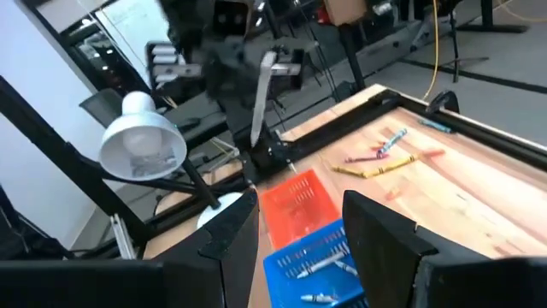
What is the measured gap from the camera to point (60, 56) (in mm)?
2938

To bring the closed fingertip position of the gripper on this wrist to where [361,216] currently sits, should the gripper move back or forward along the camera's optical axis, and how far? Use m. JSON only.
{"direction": "back", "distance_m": 0.023}

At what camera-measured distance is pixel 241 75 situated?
295mm

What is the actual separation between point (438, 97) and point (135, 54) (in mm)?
2935

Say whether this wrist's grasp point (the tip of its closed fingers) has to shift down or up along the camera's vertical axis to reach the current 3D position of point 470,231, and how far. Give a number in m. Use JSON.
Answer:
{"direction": "down", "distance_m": 0.085}

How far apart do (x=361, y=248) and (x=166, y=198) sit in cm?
84.6

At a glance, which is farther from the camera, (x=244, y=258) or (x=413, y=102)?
(x=413, y=102)

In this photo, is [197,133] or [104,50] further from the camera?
[104,50]

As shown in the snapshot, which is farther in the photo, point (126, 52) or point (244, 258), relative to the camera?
point (126, 52)

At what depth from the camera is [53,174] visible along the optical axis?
2739 millimetres

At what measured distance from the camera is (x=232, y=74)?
0.30m

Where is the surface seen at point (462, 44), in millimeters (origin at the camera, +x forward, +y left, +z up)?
(2693, -1804, 1070)

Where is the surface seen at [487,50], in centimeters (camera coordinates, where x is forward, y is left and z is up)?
(240.4, -182.8, 90.3)

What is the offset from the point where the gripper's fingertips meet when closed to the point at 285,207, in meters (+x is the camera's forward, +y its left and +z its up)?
(0.451, -0.004, -0.089)

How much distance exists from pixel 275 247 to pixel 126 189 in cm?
334.9

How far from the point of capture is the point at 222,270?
57 mm

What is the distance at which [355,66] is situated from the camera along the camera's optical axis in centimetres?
268.5

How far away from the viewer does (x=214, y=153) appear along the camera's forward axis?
119.03 inches

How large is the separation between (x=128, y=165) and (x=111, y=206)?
0.24m

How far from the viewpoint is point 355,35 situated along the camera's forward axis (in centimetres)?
355.2

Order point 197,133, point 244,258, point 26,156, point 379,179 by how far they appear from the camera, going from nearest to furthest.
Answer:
1. point 244,258
2. point 379,179
3. point 197,133
4. point 26,156

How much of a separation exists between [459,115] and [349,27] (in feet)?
6.90

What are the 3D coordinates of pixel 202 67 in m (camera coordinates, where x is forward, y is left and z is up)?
(0.296, 0.081, 0.093)

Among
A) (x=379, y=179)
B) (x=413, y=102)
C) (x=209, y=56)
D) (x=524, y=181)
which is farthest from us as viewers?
(x=413, y=102)

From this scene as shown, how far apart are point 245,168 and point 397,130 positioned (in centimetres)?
37.7

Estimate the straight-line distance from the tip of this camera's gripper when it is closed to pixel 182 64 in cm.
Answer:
24.5

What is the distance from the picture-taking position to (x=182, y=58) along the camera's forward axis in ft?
0.97
